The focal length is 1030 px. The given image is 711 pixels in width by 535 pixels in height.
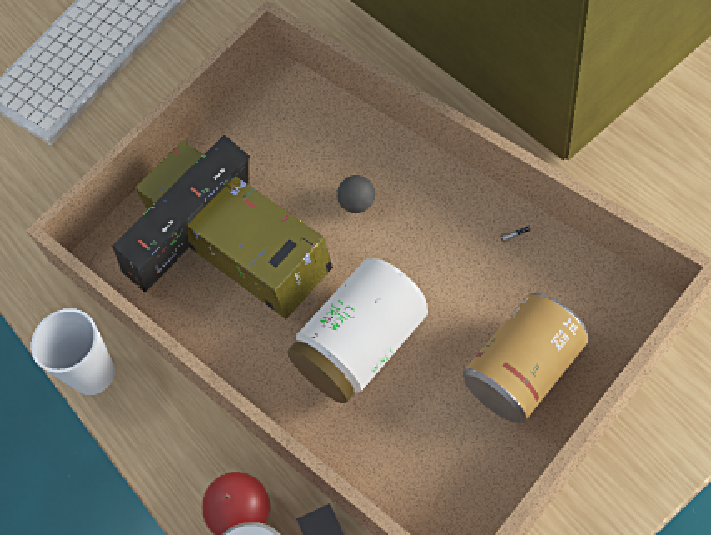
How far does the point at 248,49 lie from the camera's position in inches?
48.76

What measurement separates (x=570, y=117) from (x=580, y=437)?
0.348 m

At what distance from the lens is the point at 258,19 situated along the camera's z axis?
1.221 meters

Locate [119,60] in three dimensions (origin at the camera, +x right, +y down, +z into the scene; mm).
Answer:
(-302, -264, 1294)

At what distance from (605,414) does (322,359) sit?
0.867 feet

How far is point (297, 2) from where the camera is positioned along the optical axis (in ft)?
4.346

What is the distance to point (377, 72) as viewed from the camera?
116.3 centimetres

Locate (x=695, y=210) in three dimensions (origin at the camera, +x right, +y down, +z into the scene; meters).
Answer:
(0.360, -0.061, 1.124)

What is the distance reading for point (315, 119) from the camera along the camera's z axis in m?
1.231

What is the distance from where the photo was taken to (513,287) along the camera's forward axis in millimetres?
1101

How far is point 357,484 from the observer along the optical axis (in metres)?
1.020

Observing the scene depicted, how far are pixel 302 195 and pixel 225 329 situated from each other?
18.3 cm

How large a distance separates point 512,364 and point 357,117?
15.35 inches

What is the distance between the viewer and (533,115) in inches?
45.39

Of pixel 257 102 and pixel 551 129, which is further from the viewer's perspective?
pixel 257 102
